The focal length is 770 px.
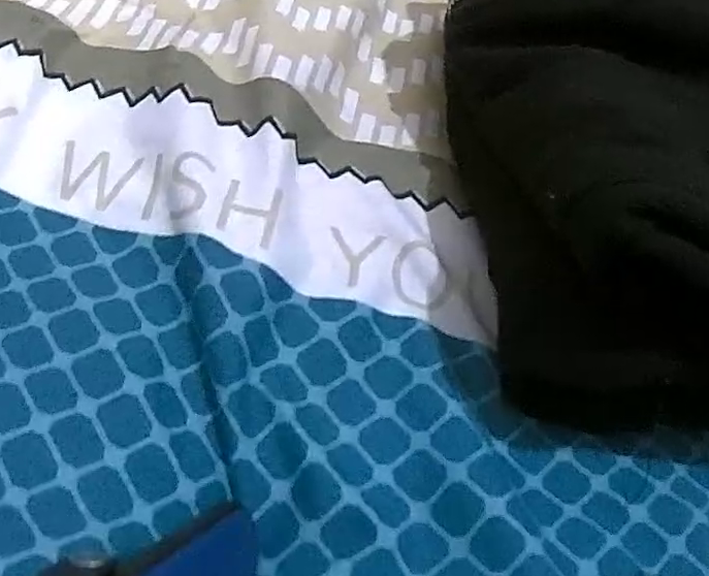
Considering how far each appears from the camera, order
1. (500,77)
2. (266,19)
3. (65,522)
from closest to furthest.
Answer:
(65,522), (500,77), (266,19)

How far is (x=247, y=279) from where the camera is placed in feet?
0.59

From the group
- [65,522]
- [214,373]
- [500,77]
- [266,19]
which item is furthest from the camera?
[266,19]

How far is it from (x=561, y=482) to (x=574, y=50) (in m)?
0.11

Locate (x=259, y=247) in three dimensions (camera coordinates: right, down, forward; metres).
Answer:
(-0.023, -0.010, 0.185)

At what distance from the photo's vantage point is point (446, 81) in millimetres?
235

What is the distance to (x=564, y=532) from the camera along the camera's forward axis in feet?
0.53

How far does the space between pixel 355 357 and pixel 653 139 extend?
84 millimetres

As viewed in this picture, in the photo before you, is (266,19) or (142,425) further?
(266,19)

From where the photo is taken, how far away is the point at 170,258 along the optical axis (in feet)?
0.59

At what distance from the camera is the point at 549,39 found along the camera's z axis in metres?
0.20

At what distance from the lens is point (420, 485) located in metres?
0.16

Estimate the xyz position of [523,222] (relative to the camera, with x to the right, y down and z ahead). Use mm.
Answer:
(41, -16, 187)

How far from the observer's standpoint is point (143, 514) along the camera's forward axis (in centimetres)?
14.0

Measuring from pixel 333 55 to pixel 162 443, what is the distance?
142mm

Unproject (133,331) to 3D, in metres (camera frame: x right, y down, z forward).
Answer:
(-0.048, 0.009, 0.164)

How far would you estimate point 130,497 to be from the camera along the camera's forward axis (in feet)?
0.46

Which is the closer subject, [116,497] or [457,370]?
[116,497]

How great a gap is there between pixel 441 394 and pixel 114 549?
8.2 cm

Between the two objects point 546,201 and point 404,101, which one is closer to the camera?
point 546,201

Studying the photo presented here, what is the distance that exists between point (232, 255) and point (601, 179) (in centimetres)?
8.5

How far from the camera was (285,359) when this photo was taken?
171 millimetres

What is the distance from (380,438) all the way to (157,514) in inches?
2.03
